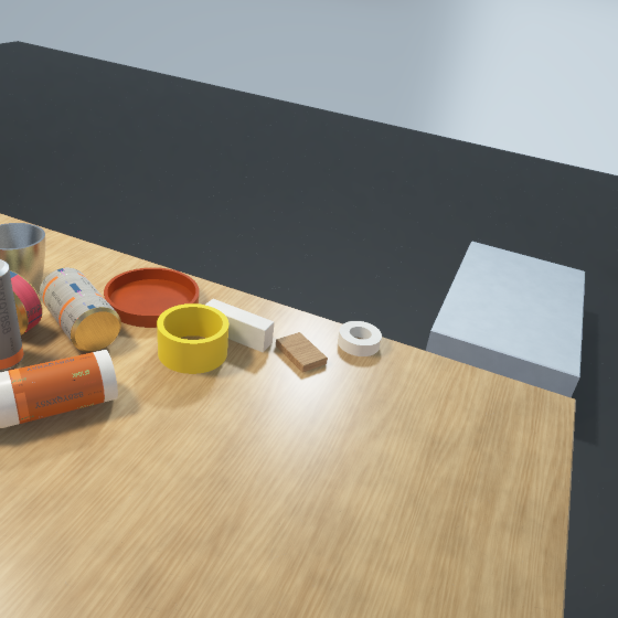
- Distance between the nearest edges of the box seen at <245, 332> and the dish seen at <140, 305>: 3 centimetres
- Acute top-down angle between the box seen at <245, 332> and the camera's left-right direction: 26°
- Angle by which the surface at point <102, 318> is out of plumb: 0°
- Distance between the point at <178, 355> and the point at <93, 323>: 11 centimetres
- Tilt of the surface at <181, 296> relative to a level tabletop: 0°
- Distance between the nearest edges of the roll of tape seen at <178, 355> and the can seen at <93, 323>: 5 centimetres
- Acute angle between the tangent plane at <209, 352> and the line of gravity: 0°
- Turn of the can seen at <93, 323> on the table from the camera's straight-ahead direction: 43°
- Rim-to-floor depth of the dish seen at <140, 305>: 2 centimetres
